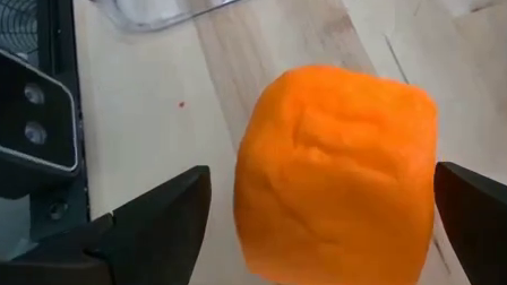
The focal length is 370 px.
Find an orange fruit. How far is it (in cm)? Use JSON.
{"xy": [334, 183], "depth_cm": 9.9}
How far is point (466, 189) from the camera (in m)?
0.091
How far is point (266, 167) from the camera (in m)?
0.101
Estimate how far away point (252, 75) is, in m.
0.180
